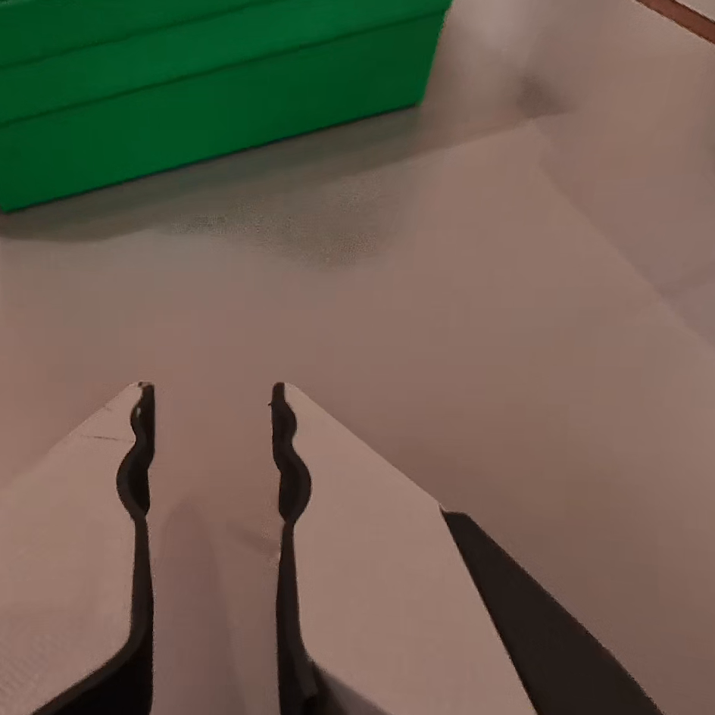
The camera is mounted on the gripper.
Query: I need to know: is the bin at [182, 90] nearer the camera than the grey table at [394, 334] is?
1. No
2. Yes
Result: 1. No
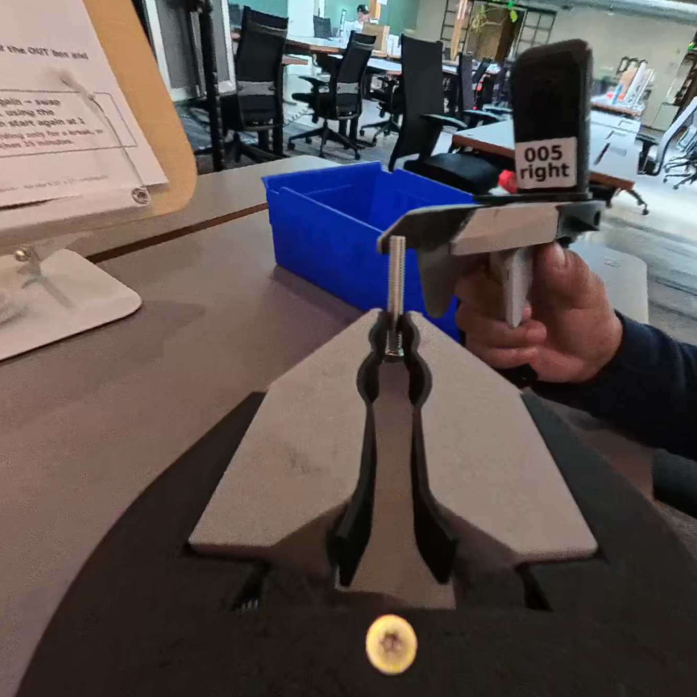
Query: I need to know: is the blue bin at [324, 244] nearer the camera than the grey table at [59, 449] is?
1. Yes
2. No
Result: 2. No
